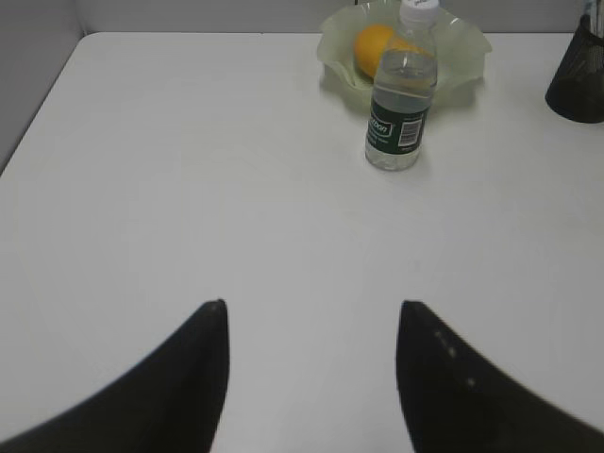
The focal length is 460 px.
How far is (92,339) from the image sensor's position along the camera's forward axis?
0.37 m

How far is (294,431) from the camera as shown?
324 mm

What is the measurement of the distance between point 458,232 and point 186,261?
25.4 centimetres

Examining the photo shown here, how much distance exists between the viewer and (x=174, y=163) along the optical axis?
501mm

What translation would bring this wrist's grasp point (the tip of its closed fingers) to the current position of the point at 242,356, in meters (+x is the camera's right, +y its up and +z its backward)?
(-0.049, -0.077, -0.239)

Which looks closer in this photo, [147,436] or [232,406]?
[147,436]

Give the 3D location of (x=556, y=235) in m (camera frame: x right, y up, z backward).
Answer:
(0.240, -0.023, -0.442)

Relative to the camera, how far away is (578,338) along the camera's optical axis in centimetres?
37.2

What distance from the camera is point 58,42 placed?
611 mm

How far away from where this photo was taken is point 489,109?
1.879ft

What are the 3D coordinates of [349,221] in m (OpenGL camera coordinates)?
(0.046, -0.010, -0.450)

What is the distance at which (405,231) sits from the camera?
442mm

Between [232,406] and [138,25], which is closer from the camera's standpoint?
[232,406]

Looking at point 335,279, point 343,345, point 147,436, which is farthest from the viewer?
point 335,279

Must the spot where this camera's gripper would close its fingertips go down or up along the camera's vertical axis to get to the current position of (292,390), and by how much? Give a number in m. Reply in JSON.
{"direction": "down", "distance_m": 0.096}

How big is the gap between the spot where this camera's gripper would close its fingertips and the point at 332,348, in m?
0.26

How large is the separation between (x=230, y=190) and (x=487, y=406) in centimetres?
41.9

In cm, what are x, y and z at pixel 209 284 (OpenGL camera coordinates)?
(-8.0, -6.4, -40.1)

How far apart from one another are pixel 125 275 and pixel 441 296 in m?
0.27

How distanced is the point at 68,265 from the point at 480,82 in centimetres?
53.0

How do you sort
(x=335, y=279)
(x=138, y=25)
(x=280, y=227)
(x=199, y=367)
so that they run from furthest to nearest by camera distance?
1. (x=138, y=25)
2. (x=280, y=227)
3. (x=335, y=279)
4. (x=199, y=367)

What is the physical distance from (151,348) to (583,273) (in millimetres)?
372

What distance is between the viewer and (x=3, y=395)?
337 mm

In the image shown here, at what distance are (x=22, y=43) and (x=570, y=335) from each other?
0.63 meters

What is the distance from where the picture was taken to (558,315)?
38.5 centimetres

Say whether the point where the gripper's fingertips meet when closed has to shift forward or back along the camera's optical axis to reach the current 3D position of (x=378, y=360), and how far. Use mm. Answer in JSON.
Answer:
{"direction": "forward", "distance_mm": 237}

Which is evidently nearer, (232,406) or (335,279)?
(232,406)
